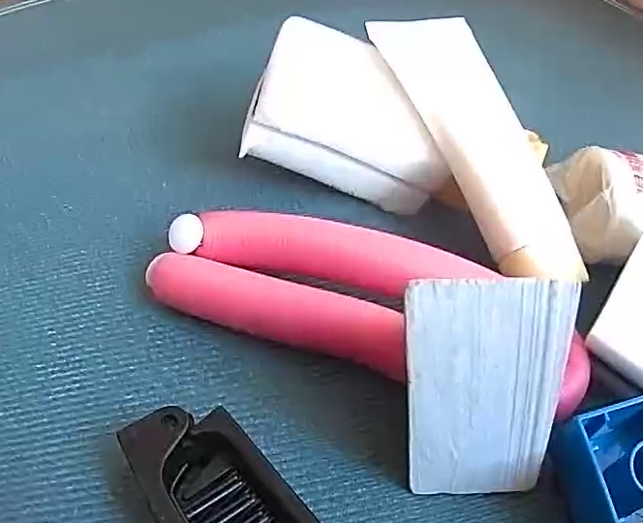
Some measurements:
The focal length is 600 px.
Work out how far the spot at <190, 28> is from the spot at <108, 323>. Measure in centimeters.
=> 22.1 centimetres.
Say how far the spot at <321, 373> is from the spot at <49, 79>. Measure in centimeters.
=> 22.7 centimetres.
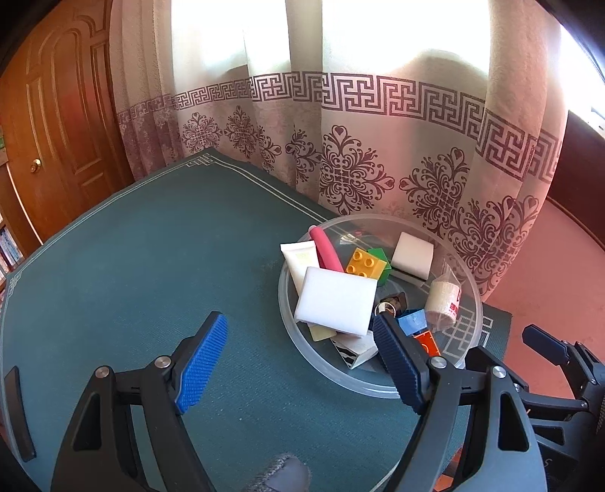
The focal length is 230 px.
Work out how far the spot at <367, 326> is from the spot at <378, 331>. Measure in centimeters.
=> 6.9 centimetres.
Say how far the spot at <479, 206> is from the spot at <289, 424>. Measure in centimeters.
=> 28.3 centimetres.
